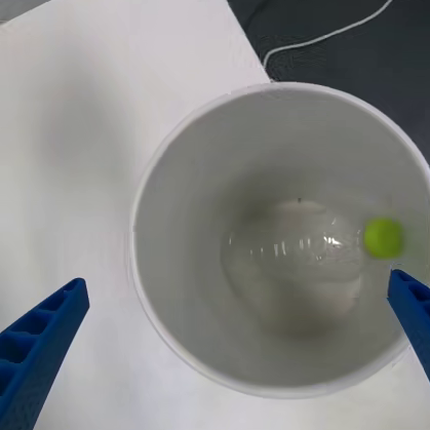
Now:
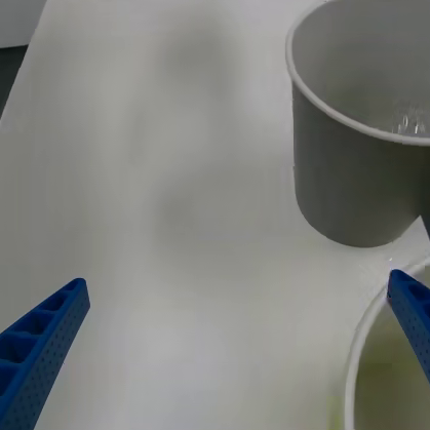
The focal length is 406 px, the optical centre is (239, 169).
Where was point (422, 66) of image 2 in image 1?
[315, 143]
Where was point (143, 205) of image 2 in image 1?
[81, 352]
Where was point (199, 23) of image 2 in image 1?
[68, 77]
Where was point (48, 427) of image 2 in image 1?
out of view
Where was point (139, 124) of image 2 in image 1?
[45, 248]
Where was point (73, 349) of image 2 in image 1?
out of view
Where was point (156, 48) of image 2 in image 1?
[32, 133]
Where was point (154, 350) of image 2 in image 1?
out of view
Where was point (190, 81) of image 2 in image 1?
[82, 168]
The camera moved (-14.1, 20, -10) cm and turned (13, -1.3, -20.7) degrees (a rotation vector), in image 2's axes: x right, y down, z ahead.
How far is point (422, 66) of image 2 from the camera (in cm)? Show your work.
In image 1: (315, 143)
Lens distortion: small
Corrected for the turn = (315, 143) rotated by (-13, 1.3, 20.7) degrees = (314, 265)
Parallax in y = 265 - 66 = 199 px
Pixels from centre = 265 - 169 = 96 px
Depth = (focal length * move down - pixels from centre * move ahead) / parallax = (406 * 20 - 96 * (-10)) / 199 = (8120 - (-960)) / 199 = 9080 / 199 = 45.6 cm
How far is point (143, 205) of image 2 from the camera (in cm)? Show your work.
In image 1: (81, 352)
Lens distortion: small
Corrected for the turn = (81, 352) rotated by (-13, 1.3, 20.7) degrees = (-5, 394)
Parallax in y = 394 - 205 = 189 px
Pixels from centre = 394 - 169 = 225 px
Depth = (focal length * move down - pixels from centre * move ahead) / parallax = (406 * 20 - 225 * (-10)) / 189 = (8120 - (-2250)) / 189 = 10370 / 189 = 54.9 cm
